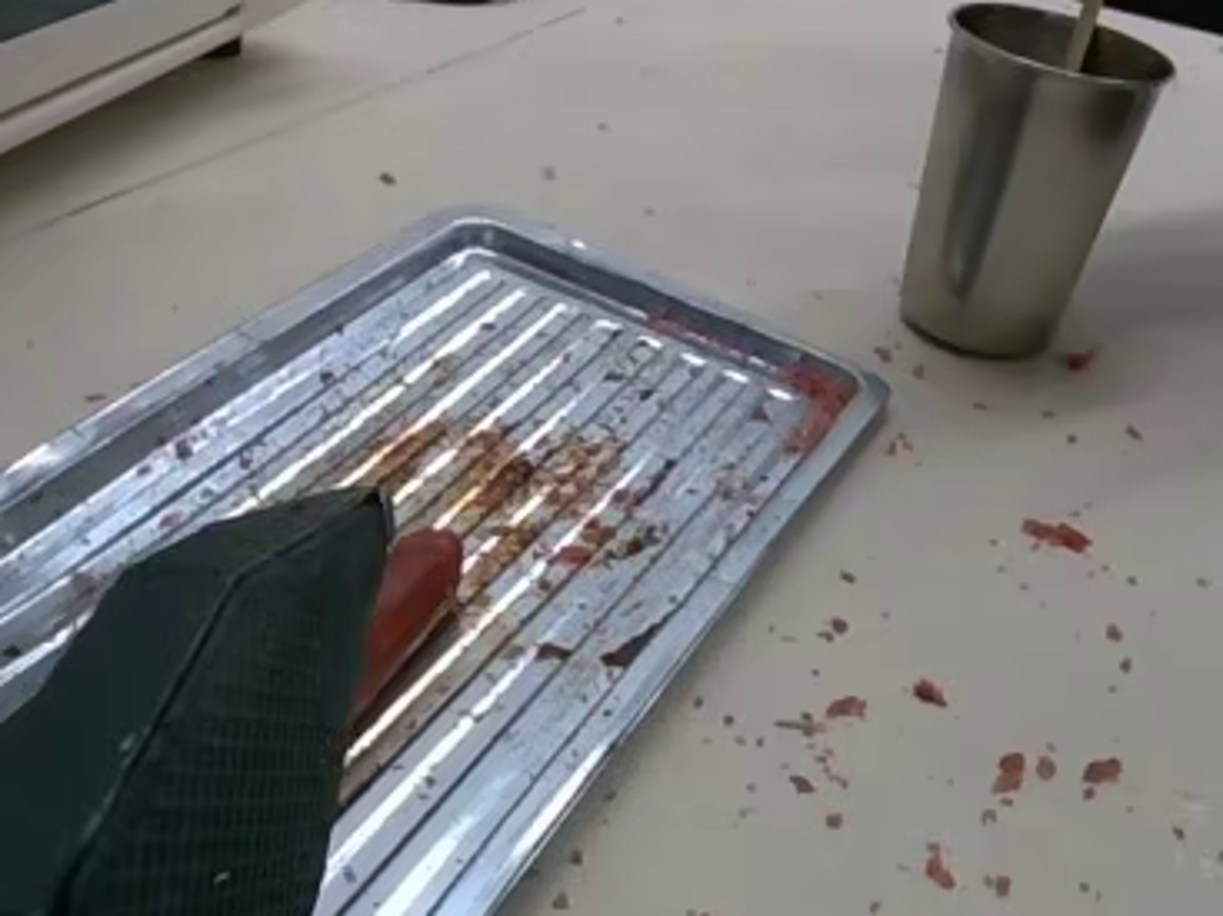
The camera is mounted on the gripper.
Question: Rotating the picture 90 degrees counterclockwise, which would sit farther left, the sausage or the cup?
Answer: the cup

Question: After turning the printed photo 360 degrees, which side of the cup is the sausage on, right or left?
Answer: left

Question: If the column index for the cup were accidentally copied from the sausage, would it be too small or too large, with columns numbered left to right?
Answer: too small

